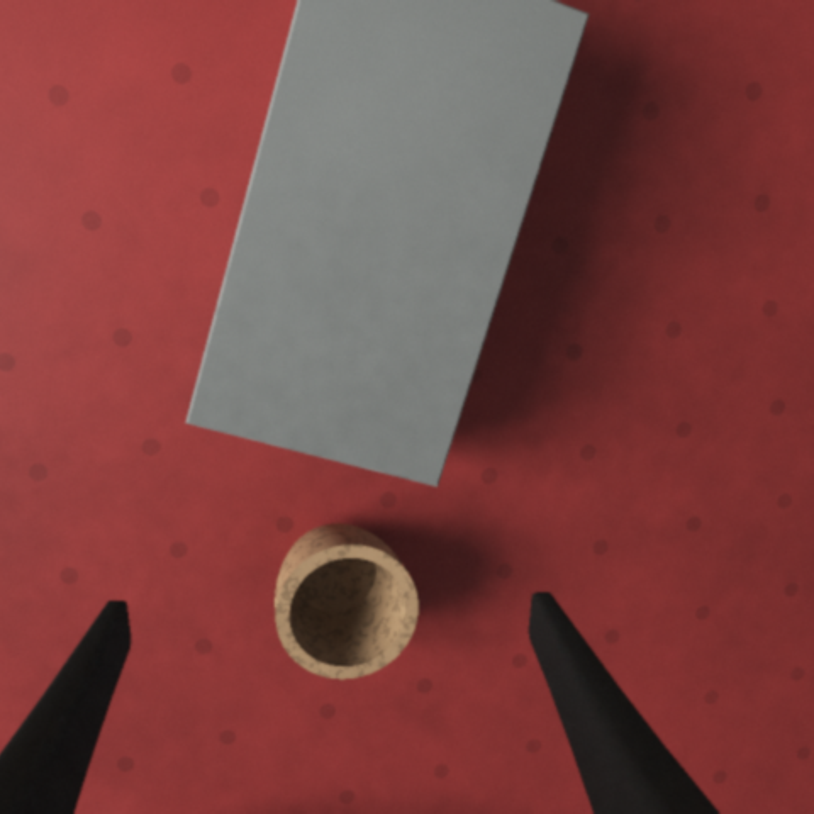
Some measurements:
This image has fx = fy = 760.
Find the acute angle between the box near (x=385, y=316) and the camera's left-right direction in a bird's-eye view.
about 73 degrees

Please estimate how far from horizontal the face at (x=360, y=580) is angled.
about 0 degrees

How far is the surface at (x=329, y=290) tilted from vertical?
about 90 degrees

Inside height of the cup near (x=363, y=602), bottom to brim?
about 3.5 cm

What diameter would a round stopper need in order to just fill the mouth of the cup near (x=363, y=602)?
about 4.2 cm

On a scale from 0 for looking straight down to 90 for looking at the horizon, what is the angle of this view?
about 17 degrees

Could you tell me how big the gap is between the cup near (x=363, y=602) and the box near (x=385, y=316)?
about 3.0 cm

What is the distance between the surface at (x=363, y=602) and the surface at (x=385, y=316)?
about 12.8 cm

